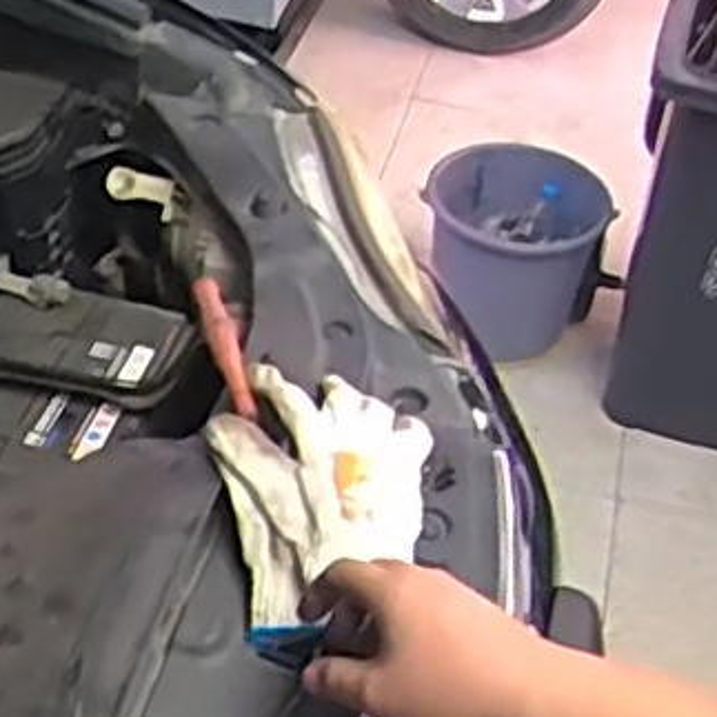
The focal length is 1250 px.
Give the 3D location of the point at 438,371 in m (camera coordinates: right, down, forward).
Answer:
(0.065, 0.011, 1.021)

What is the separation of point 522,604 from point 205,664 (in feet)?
1.459

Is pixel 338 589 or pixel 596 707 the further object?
pixel 338 589

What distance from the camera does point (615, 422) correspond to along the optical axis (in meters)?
2.791

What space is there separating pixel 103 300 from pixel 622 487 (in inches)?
65.09

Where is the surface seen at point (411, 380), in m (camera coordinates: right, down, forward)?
(0.043, 0.018, 1.001)

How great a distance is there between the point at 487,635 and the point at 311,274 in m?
0.464

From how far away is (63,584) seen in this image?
2.354 feet

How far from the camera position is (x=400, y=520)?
32.11 inches

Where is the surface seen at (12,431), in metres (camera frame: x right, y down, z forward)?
(-0.286, 0.060, 1.028)

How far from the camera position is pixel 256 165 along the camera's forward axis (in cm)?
108.1

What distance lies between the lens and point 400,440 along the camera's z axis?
862mm

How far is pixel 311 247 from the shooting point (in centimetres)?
103.9

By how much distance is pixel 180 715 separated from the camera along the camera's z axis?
693 millimetres

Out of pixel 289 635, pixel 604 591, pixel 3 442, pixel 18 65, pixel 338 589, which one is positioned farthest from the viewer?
pixel 604 591

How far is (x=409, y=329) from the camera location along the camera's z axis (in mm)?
1025

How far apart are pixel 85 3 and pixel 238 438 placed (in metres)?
0.567

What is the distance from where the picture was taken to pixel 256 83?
47.21 inches

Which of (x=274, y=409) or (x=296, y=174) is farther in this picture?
(x=296, y=174)

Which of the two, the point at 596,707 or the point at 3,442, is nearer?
the point at 596,707

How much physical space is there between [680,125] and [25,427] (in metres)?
1.499

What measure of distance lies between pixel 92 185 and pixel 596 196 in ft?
5.942

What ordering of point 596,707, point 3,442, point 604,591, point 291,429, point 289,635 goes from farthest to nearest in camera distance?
1. point 604,591
2. point 3,442
3. point 291,429
4. point 289,635
5. point 596,707
